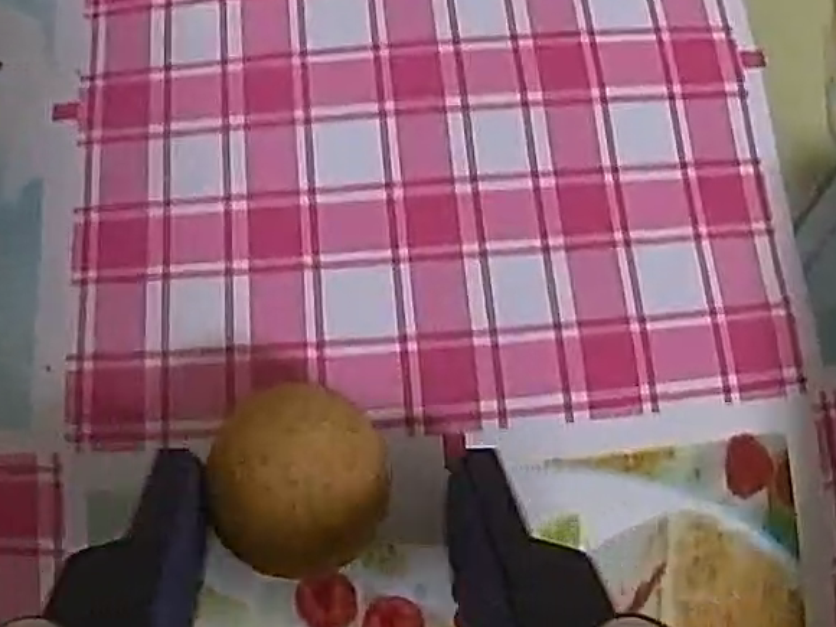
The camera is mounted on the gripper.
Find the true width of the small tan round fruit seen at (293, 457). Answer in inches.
0.9 inches
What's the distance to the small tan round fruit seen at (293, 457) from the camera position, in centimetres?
10.9 centimetres
